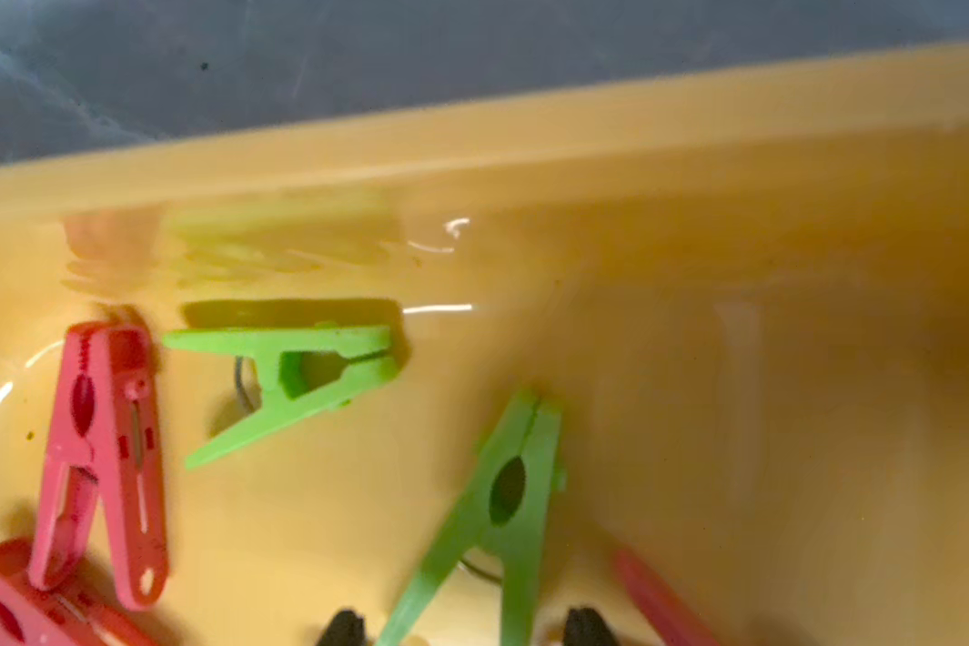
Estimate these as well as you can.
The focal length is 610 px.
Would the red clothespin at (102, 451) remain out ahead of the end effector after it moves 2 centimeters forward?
yes
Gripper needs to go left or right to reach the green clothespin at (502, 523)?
Easy: right.
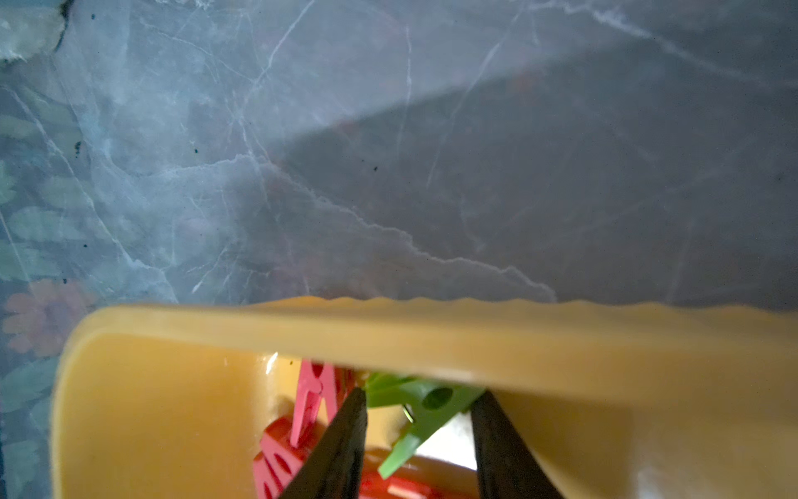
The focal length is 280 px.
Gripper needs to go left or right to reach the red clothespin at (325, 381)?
Easy: left.
